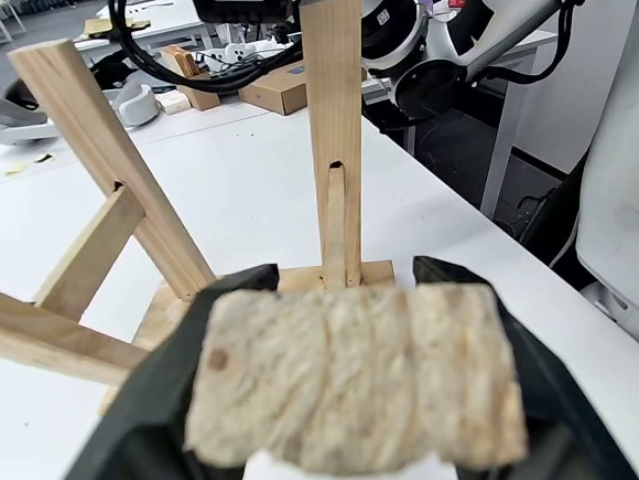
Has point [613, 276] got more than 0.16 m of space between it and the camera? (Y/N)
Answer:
Y
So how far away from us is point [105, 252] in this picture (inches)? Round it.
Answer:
approx. 8 in
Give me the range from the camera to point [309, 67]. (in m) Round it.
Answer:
approx. 0.20 m
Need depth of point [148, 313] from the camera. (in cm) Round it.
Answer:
approx. 32 cm
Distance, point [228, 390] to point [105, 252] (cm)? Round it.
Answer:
approx. 19 cm
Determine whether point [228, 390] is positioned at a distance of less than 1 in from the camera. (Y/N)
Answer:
N
